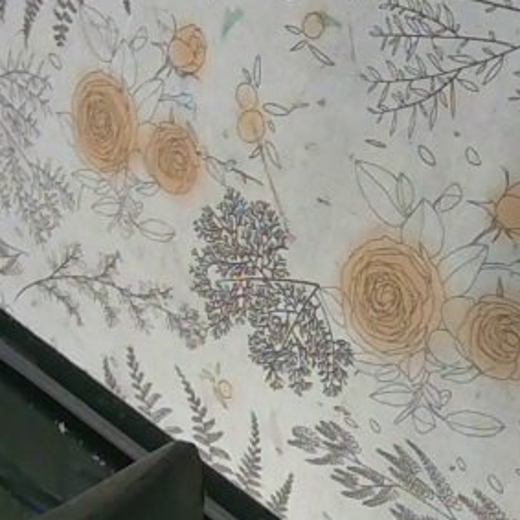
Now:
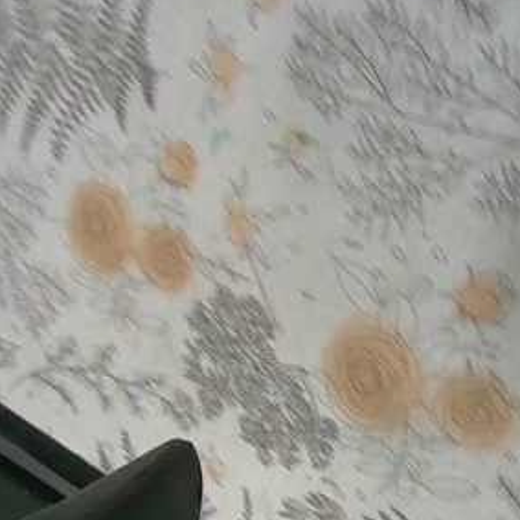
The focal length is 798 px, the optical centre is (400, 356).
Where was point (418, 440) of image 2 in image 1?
[439, 368]
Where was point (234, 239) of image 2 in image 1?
[245, 136]
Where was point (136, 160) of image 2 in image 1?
[141, 45]
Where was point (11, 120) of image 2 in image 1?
[11, 0]
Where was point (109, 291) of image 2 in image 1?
[114, 193]
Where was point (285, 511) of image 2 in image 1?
[294, 440]
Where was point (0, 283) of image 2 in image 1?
[4, 184]
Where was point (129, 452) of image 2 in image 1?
[134, 370]
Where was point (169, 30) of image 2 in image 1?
out of view
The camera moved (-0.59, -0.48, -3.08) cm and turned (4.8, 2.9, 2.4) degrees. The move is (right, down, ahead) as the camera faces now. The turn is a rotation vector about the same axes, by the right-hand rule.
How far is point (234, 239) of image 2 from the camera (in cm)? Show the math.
In image 1: (245, 136)
Lens distortion: small
With the camera's turn undone = (245, 136) rotated by (-4.8, -2.9, -2.4) degrees = (198, 212)
Parallax in x = 198 − 234 = -36 px
Pixels from centre = 198 − 400 = -202 px
Depth = (focal length × move right − pixels from centre × move ahead) ÷ parallax = (798 × (-0.59) − (-202) × (-3.08)) ÷ (-36) = (-470.82 − 622.16) ÷ (-36) = -1092.98 ÷ (-36) = 30.4 cm
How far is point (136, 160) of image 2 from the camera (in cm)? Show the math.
In image 1: (141, 45)
Lens distortion: small
With the camera's turn undone = (141, 45) rotated by (-4.8, -2.9, -2.4) degrees = (92, 127)
Parallax in x = 92 − 136 = -44 px
Pixels from centre = 92 − 400 = -308 px
Depth = (focal length × move right − pixels from centre × move ahead) ÷ parallax = (798 × (-0.59) − (-308) × (-3.08)) ÷ (-44) = (-470.82 − 948.64) ÷ (-44) = -1419.46 ÷ (-44) = 32.3 cm
